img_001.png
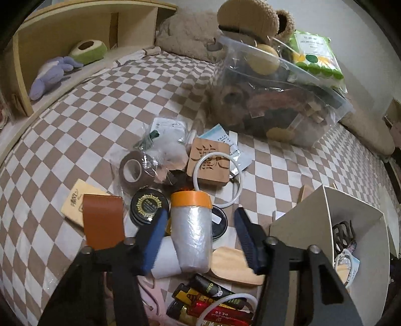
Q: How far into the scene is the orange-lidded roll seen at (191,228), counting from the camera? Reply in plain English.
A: Maybe 0.143m.
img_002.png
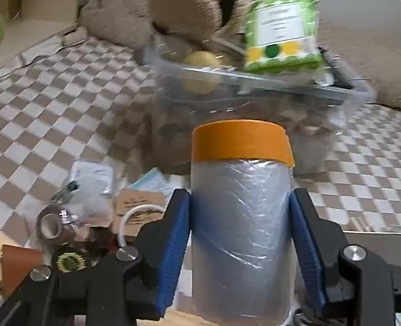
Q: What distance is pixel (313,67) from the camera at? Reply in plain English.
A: Roughly 0.363m.
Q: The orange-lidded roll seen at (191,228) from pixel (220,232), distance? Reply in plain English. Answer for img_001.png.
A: It's about 0.056m.
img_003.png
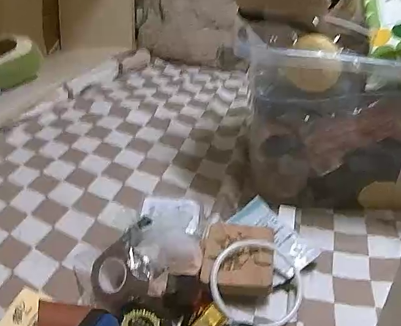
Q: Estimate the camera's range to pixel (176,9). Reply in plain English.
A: Looks like 0.919m.
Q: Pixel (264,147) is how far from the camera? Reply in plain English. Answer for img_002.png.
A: Around 0.110m.
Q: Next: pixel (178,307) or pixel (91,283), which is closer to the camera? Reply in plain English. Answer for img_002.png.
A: Pixel (91,283) is in front.
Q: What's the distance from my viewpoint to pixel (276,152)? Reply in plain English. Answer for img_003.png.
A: Roughly 0.429m.
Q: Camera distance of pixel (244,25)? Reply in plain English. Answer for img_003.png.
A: Close to 0.415m.
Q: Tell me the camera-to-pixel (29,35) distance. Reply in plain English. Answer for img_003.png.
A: Somewhere near 0.915m.
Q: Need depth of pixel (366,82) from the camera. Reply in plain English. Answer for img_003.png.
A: Pixel (366,82) sits about 0.359m away.
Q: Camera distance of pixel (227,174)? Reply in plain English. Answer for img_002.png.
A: Maybe 0.108m.
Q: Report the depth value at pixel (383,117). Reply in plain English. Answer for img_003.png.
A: Close to 0.379m.
